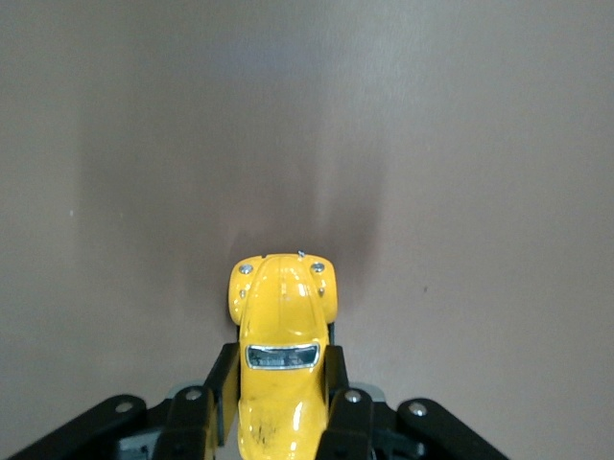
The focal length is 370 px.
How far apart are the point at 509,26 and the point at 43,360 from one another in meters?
0.26

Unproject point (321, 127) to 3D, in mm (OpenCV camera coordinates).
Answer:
(6, -46, 166)

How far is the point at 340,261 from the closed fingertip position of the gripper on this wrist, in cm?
5.3

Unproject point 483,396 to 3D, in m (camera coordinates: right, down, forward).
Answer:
(0.085, 0.081, 0.181)

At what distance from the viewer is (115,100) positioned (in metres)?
0.16

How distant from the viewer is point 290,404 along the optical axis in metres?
0.14

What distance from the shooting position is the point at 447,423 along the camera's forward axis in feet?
0.34

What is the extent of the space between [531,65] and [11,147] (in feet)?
0.77

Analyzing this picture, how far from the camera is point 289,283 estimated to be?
5.94 inches

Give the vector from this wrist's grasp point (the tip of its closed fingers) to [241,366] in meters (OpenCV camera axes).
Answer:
(-0.016, -0.006, -0.017)

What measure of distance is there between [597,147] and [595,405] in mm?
127

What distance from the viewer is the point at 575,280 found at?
0.18m

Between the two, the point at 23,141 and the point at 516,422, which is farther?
the point at 516,422

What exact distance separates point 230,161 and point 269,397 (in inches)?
3.95

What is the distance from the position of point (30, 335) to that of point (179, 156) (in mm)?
109

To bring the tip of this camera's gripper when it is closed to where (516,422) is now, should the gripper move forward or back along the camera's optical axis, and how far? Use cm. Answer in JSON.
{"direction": "forward", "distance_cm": 1.9}

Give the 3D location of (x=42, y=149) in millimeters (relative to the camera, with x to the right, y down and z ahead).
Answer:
(-118, -36, 163)

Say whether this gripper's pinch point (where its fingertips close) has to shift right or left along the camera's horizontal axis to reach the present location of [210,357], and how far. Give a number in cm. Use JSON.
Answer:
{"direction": "left", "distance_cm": 3.6}

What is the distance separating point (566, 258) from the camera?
17.6 cm

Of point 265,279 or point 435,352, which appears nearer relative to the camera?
point 265,279

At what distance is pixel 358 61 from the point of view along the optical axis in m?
0.16

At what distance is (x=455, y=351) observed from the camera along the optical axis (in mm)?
178

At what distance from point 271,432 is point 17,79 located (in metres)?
0.18

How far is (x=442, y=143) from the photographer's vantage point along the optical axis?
0.553 ft

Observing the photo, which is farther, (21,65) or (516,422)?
(516,422)
